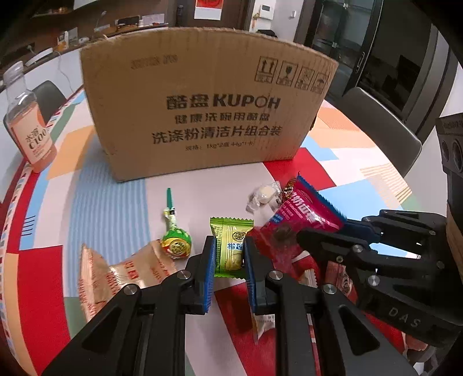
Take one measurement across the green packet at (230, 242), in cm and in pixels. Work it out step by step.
Real size ≈ 4.2 cm
Edge pixels: (229, 277), (231, 218)
Size in the image = sqrt((231 - 229)^2 + (277 - 218)^2) = 59 px
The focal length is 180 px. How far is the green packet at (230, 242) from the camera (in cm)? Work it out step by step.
Distance from the camera = focal length * real size / size in the image = 180 * 4.2 / 59 = 12.8 cm
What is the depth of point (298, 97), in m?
0.148
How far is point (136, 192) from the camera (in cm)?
17.2
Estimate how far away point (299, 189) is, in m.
0.131
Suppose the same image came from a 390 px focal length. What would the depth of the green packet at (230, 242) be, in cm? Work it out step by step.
Distance from the camera = focal length * real size / size in the image = 390 * 4.2 / 59 = 27.8 cm
